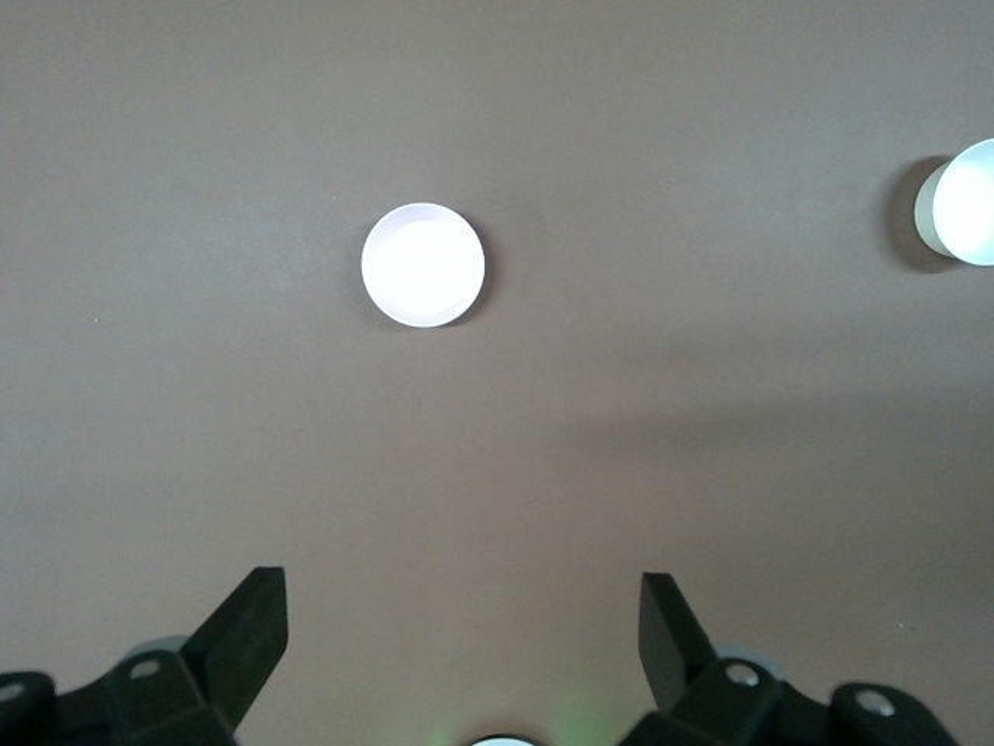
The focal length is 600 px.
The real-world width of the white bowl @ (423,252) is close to 121 mm.
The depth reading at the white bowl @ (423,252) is 608 mm.
